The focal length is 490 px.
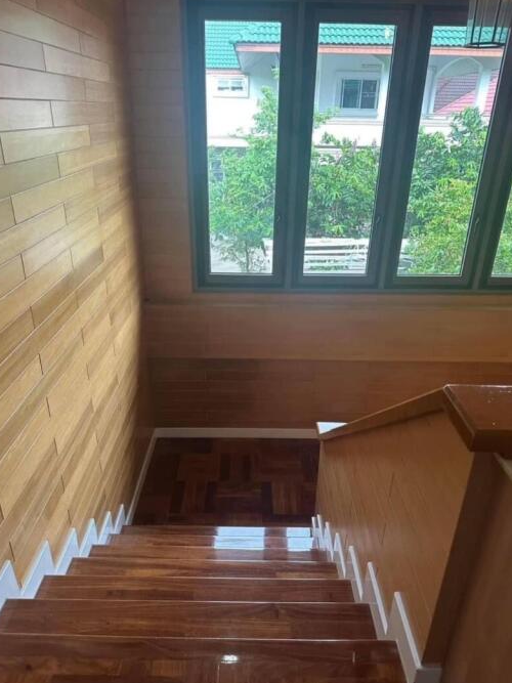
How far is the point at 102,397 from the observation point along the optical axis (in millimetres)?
2369

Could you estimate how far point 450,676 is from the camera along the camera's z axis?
39.6 inches

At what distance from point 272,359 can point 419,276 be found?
1.14m

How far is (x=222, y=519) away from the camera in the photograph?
3037mm

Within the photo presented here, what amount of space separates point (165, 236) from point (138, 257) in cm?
23

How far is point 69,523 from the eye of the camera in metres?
1.94

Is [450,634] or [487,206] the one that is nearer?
[450,634]

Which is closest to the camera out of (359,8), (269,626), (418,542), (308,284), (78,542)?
(418,542)

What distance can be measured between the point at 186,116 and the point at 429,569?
8.93 ft

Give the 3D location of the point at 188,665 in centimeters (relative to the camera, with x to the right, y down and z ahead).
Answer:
(-16, 75, 112)

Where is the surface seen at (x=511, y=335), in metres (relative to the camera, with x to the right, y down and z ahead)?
(1.73, -0.04, 3.30)

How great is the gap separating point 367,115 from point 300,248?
0.88 m

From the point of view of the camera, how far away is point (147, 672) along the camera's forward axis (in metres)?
1.11

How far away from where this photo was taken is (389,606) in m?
1.29

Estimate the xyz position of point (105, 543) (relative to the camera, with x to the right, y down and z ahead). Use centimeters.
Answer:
(-74, 99, 239)

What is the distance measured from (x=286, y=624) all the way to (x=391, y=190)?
8.38 feet

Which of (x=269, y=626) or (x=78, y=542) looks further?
(x=78, y=542)

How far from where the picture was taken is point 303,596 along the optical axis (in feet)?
5.53

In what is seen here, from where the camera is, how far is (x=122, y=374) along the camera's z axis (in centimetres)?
275

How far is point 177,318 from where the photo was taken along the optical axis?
3297mm

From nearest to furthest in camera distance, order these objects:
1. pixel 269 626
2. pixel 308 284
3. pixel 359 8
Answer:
pixel 269 626
pixel 359 8
pixel 308 284

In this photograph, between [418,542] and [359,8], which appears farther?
[359,8]

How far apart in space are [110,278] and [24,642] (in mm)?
1665
